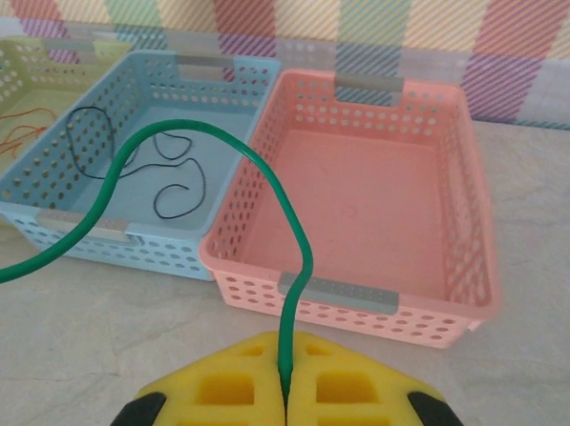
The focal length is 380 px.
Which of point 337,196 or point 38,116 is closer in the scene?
point 337,196

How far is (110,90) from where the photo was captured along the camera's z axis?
457 mm

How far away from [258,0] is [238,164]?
0.29 metres

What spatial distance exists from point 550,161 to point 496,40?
0.544 ft

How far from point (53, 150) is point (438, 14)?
474mm

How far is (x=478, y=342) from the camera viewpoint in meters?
0.31

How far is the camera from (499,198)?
41.9 cm

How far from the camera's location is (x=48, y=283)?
13.91 inches

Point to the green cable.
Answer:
(290, 318)

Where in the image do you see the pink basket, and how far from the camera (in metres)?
[408, 318], 0.274 metres

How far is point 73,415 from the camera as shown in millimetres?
277

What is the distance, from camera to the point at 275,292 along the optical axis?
11.32 inches

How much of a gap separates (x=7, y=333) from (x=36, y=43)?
42.4 centimetres

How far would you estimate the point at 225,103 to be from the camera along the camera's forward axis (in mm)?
517

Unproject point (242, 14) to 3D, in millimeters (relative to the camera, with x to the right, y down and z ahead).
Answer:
(-58, -276, 517)

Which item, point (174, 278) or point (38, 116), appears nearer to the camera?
point (174, 278)

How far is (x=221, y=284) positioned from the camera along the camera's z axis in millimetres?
302

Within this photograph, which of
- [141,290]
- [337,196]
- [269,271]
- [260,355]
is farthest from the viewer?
[337,196]

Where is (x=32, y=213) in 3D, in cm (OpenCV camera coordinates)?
(-20.4, 0.1, 29.8)
